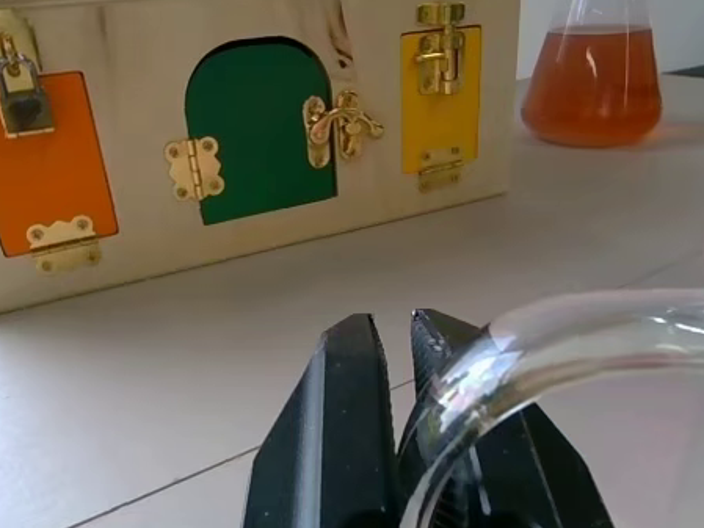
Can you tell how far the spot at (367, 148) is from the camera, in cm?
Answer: 31.7 centimeters
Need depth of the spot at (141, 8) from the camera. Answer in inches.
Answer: 9.6 inches
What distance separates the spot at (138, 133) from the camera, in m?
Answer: 0.261 meters
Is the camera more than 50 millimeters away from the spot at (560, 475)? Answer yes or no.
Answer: yes
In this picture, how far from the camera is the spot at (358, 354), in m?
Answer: 0.079 meters
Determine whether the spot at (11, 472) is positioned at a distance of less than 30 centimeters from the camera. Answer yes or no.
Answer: yes
